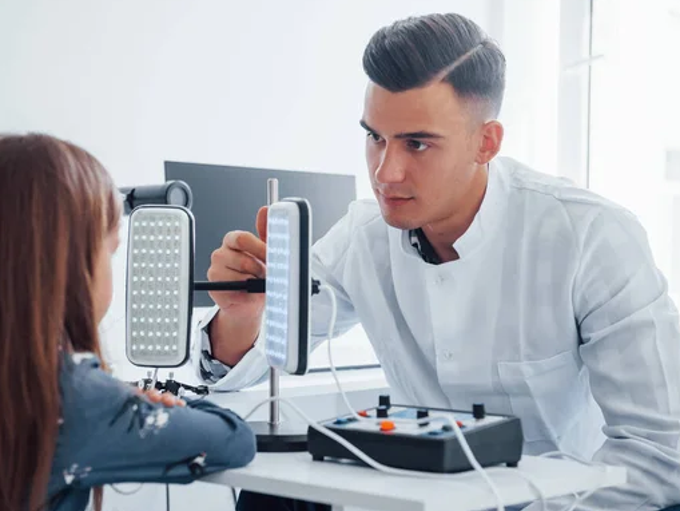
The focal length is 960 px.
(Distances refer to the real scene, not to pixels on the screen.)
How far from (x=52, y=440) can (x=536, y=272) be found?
95 centimetres

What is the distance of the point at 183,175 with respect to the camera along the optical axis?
1885mm

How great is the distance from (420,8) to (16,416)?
2166 mm

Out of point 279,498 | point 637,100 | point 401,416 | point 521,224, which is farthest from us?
point 637,100

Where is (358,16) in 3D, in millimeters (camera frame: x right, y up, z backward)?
(53, 674, -2711)

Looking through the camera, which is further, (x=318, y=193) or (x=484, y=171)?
(x=318, y=193)

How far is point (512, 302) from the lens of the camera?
170 centimetres

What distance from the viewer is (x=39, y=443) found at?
1016 millimetres

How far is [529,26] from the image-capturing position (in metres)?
3.17

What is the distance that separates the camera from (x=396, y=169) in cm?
165

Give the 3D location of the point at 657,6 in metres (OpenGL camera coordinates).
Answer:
(0.99, 0.77, -3.00)

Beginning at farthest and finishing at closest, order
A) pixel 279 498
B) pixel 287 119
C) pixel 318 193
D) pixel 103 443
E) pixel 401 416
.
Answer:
pixel 287 119, pixel 318 193, pixel 279 498, pixel 401 416, pixel 103 443

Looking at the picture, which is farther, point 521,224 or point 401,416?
point 521,224

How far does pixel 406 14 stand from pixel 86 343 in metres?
1.97

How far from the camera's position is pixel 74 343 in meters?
1.13

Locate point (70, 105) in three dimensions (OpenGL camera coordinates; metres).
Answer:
(-0.58, 0.32, -2.06)

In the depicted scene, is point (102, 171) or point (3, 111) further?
point (3, 111)

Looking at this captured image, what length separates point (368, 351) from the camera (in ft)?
8.66

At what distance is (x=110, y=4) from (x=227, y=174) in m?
0.52

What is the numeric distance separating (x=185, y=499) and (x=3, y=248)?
4.12 ft

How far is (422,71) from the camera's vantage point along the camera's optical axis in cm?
166

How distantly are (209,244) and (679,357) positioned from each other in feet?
2.93

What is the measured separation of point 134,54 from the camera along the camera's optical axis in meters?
2.18
